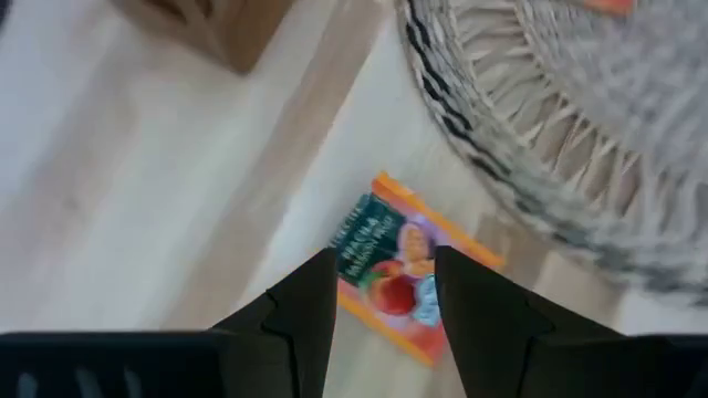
What's the camera depth reading for the mat at pixel (389, 269) (cm)? Roughly is fine. 18 centimetres
Distance of the point at (464, 257) from the lens (cm)? Roughly is fine. 10 centimetres
Could you estimate how far the point at (418, 299) is from the camera (cm)? Roughly is fine. 18 centimetres
Is the point at (514, 83) out past 47 centimetres from the camera? Yes or no? No
